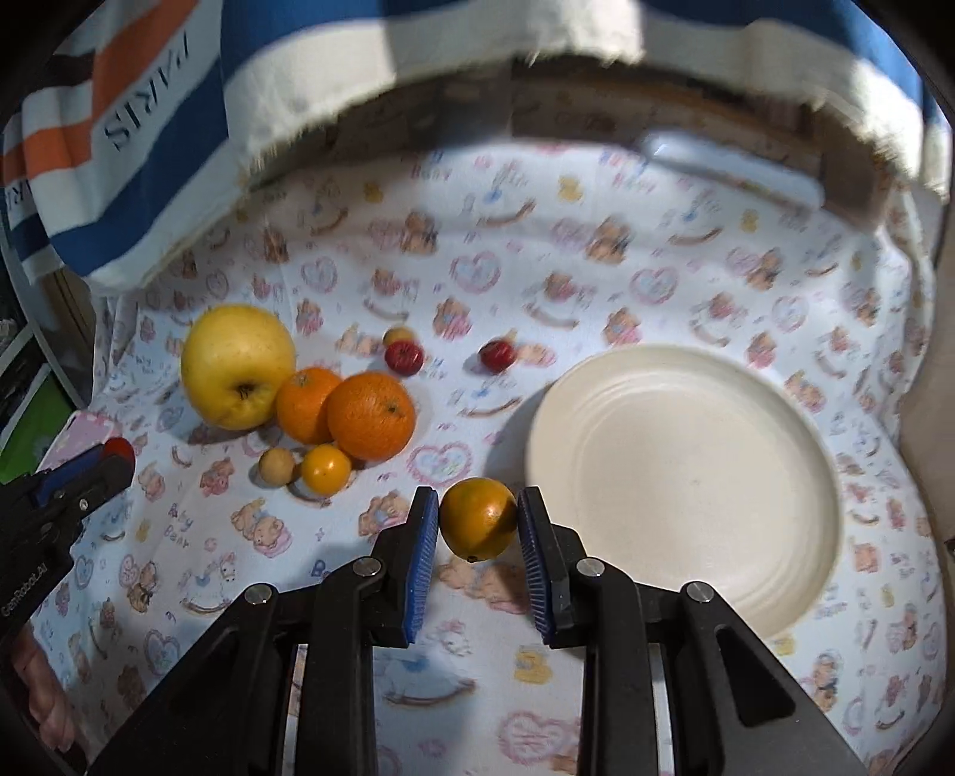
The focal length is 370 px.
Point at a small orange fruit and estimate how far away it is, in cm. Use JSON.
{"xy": [478, 518], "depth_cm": 11.4}
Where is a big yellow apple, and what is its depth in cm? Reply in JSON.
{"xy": [237, 366], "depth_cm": 18.2}
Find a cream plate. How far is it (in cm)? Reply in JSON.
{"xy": [687, 478], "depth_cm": 17.6}
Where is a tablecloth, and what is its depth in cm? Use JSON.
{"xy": [597, 263], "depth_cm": 23.3}
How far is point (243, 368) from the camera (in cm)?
18.5
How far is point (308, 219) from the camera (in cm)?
23.4
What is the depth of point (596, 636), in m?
0.06
